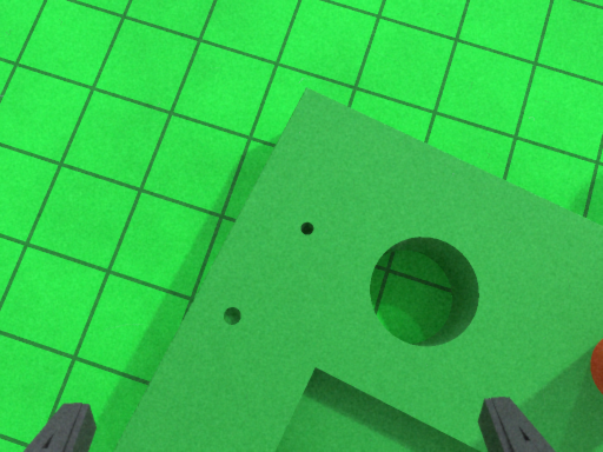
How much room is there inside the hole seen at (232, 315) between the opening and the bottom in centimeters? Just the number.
0.5
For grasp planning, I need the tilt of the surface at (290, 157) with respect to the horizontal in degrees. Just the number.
0
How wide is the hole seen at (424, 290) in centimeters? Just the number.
4.2
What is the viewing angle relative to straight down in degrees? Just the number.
11
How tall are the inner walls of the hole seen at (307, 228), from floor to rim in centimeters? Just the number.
0.9
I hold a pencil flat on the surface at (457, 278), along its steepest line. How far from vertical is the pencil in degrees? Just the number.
0
